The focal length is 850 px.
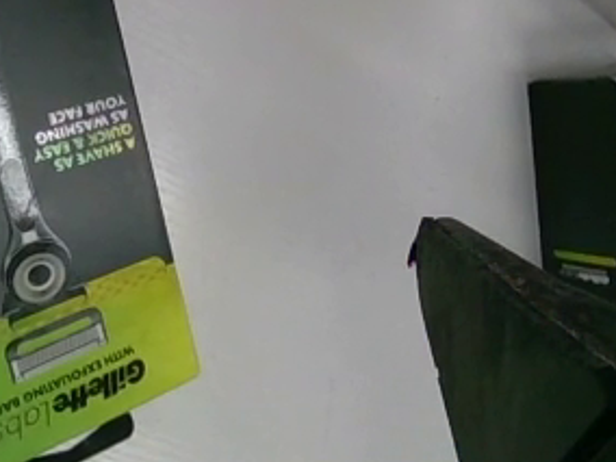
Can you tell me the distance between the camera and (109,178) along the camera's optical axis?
273 millimetres

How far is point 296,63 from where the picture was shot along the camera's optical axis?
38.4 centimetres

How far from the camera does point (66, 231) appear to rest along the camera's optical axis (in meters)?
0.266

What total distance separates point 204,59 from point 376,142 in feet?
0.347

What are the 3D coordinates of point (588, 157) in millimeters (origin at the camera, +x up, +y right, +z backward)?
(40, 149, -468)

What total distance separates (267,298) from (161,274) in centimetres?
10.5

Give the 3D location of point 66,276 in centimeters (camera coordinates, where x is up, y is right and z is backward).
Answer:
(-1.5, -7.7, -26.8)

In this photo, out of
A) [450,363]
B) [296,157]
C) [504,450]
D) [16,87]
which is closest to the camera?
[504,450]

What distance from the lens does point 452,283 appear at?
13.5cm

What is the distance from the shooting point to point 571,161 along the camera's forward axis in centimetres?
47.7

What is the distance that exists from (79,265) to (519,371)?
19.1 cm

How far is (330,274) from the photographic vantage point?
411mm

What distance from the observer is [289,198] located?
0.390m

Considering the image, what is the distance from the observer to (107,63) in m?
0.267

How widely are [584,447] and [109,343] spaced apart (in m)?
0.213

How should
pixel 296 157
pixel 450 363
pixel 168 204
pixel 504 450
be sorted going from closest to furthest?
1. pixel 504 450
2. pixel 450 363
3. pixel 168 204
4. pixel 296 157

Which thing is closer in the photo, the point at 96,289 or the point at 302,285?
the point at 96,289

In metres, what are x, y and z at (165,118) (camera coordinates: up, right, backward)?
(0.047, -0.059, -0.345)

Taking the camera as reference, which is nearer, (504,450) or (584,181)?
(504,450)

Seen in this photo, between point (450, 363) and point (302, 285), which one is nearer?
point (450, 363)

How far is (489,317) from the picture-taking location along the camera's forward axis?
0.387 ft

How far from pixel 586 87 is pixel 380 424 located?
205 mm

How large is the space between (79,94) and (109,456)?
159 millimetres
